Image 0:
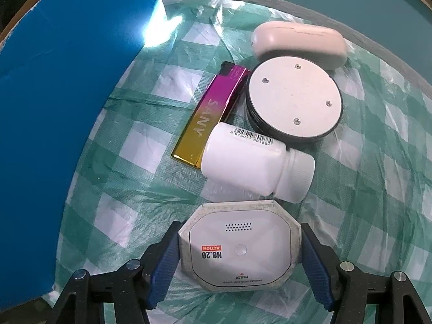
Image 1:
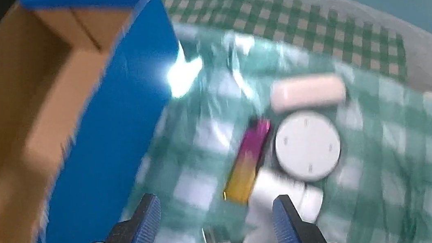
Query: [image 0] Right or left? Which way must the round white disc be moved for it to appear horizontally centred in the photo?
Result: left
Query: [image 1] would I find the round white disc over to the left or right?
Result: right
